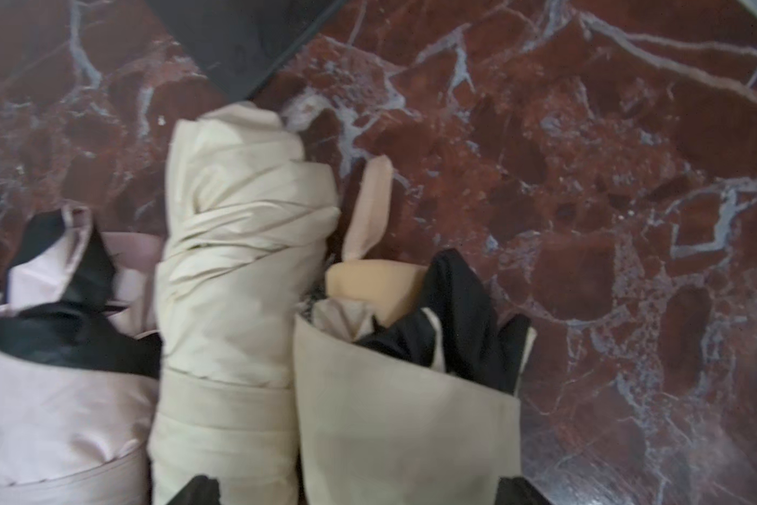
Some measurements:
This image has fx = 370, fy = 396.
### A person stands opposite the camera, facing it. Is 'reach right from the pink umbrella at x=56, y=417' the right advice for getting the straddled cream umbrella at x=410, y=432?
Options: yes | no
no

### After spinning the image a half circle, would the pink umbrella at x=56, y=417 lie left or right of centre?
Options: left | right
right

